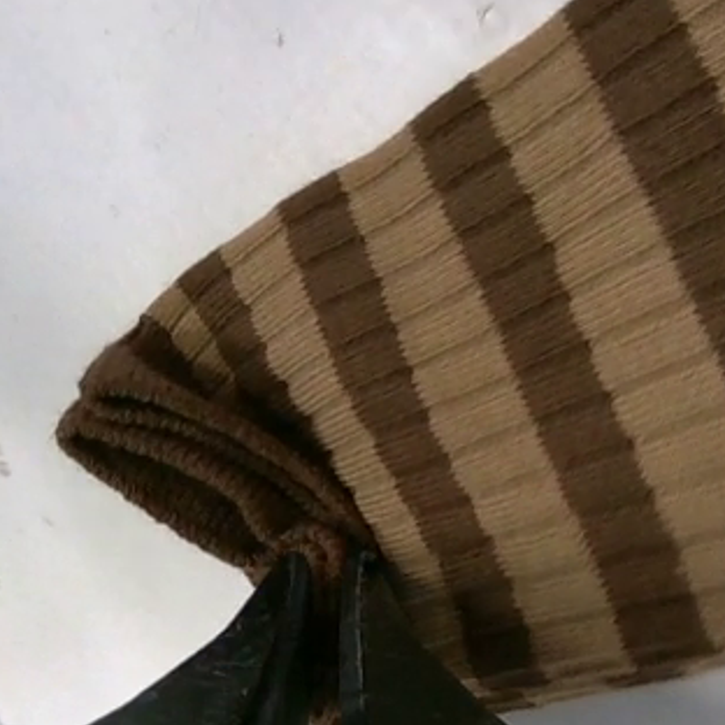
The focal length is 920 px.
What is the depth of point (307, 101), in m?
0.134
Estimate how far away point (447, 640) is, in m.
0.137
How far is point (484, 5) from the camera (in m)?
0.113
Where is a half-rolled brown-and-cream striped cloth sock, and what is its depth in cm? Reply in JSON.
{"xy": [679, 349], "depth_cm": 10.7}
